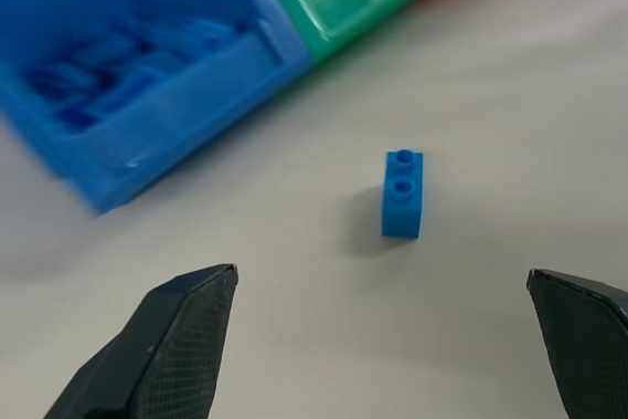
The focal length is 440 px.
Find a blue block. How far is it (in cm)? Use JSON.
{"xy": [403, 191], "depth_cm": 18.3}
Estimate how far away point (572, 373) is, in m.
0.085
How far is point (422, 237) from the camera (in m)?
0.180
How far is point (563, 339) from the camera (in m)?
0.087
